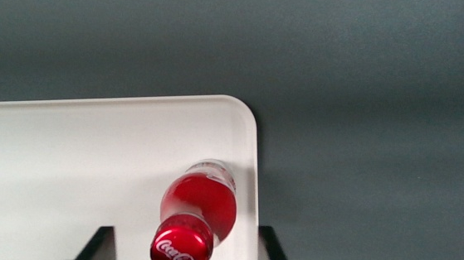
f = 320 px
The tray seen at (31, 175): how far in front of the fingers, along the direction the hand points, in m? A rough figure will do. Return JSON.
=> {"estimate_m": 0.18}
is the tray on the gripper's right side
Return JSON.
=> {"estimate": false}
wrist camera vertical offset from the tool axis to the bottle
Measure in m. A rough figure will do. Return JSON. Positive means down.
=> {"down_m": -0.01}
